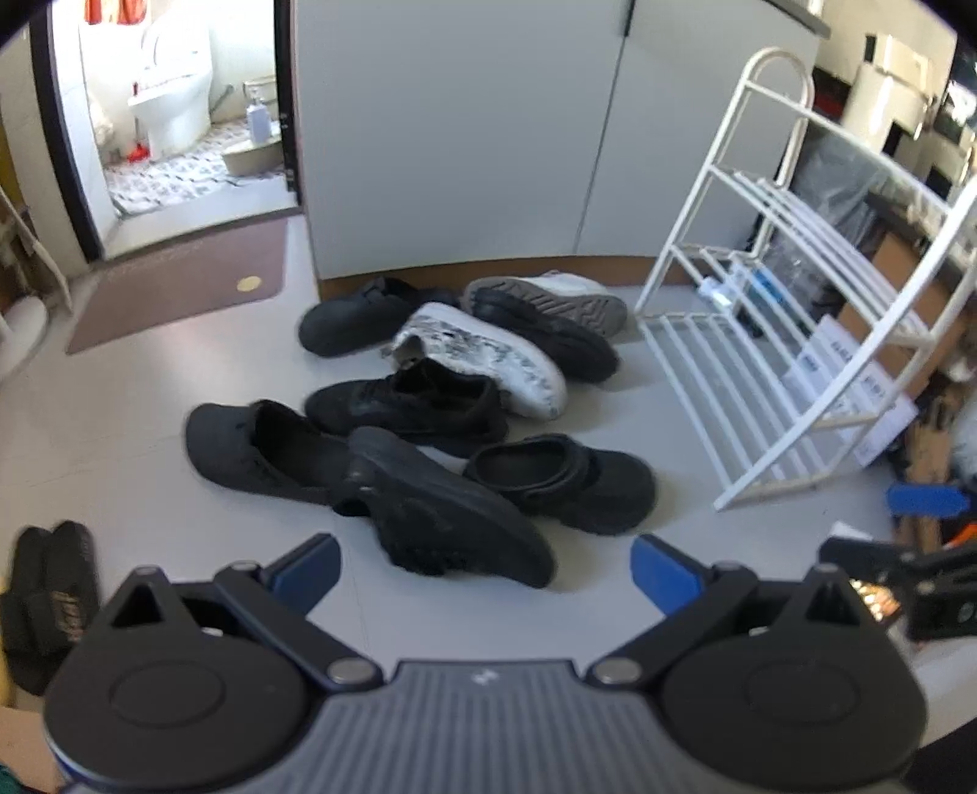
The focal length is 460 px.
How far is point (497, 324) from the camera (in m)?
0.728
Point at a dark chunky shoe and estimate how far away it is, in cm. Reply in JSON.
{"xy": [598, 491], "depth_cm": 58.0}
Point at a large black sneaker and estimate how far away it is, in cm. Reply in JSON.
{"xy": [432, 406], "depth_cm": 60.9}
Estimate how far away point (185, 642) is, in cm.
6.1
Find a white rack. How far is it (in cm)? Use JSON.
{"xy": [761, 428], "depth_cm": 80.3}
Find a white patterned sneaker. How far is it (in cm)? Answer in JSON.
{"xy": [439, 331], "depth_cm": 70.4}
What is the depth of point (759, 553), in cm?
63.6
